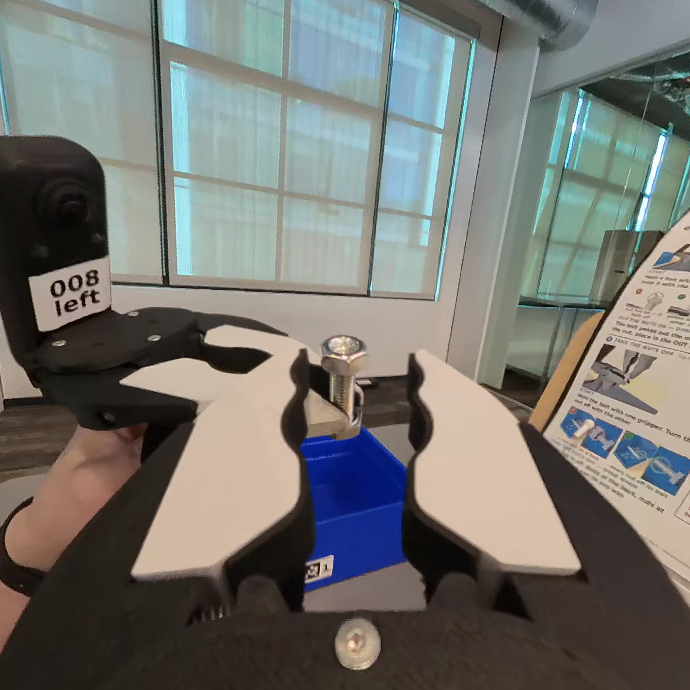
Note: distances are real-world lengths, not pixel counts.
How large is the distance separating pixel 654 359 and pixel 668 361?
1.2 cm

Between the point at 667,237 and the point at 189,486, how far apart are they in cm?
55.2

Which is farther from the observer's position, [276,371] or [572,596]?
[276,371]

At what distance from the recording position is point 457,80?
10.733ft

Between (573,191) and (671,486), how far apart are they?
4.69 m

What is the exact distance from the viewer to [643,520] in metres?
0.33

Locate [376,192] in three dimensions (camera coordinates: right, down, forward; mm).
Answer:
(264, -1204, 3207)

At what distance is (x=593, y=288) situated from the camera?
459.9 centimetres

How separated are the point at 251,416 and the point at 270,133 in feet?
10.12

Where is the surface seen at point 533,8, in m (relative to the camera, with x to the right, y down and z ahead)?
(1.193, -2.095, 2.549)

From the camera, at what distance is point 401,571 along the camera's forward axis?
1.511ft

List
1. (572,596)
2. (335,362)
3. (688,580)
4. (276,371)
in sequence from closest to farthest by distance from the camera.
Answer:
(572,596), (276,371), (335,362), (688,580)

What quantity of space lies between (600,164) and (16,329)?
209.01 inches

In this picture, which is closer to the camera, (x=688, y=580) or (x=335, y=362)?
(x=335, y=362)

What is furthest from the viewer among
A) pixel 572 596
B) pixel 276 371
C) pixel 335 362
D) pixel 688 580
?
pixel 688 580

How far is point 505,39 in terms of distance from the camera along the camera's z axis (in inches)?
125.69

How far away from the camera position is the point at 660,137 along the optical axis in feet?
14.73

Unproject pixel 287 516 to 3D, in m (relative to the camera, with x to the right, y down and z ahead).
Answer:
(-0.010, 0.032, 0.069)

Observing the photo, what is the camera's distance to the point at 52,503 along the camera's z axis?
20.4 cm

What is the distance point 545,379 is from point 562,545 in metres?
3.89

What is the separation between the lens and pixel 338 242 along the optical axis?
10.370ft

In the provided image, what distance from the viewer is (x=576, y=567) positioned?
0.193ft
